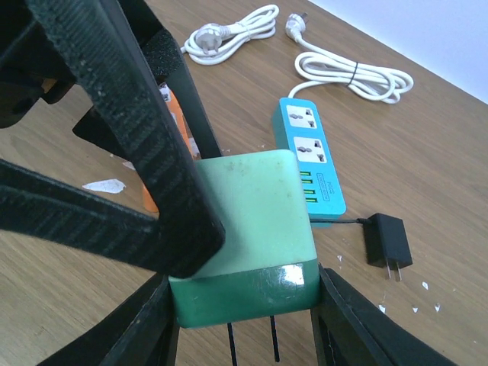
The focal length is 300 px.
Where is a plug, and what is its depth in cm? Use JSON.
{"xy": [385, 235], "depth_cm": 29.2}
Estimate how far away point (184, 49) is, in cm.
40.5
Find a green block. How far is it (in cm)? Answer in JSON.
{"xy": [263, 274], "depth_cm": 7.7}
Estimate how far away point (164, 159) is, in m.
0.06
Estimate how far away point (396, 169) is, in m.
0.39
